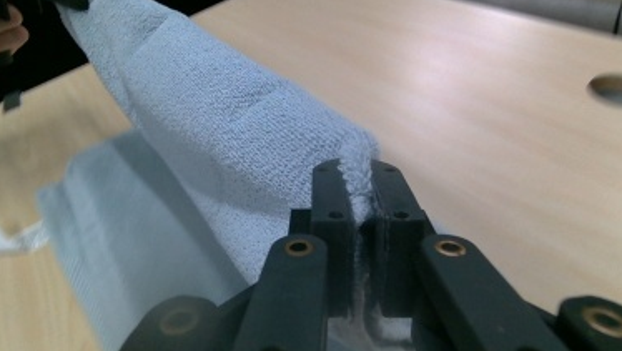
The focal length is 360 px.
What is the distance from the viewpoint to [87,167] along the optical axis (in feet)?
1.223

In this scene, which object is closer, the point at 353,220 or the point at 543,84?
the point at 353,220

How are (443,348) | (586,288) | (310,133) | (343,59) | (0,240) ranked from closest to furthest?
(443,348), (310,133), (586,288), (0,240), (343,59)

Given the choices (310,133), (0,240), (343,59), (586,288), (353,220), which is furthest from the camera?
(343,59)

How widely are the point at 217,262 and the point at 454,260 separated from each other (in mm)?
227

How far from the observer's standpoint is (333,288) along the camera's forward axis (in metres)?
0.078

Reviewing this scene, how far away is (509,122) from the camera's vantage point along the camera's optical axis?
30.5cm

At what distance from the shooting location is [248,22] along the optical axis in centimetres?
54.2

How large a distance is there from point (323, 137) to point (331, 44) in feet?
1.222

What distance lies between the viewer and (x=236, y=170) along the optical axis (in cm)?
12.9

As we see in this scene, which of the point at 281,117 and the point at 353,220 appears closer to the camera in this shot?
the point at 353,220

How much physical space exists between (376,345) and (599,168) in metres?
0.262

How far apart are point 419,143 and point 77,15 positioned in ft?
0.935

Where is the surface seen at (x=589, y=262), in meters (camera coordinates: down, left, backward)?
(0.053, -0.170, -0.215)

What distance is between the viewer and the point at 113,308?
255mm

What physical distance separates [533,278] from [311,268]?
0.686 feet

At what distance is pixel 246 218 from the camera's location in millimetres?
135

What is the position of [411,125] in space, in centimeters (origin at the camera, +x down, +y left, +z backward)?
(-4.6, -9.2, -32.5)

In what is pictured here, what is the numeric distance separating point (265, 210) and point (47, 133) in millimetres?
425

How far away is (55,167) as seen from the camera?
15.03 inches

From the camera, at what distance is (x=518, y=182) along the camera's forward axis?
263 mm

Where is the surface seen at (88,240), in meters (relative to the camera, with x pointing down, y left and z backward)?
(0.053, 0.183, -0.303)

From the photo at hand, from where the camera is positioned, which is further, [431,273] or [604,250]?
[604,250]
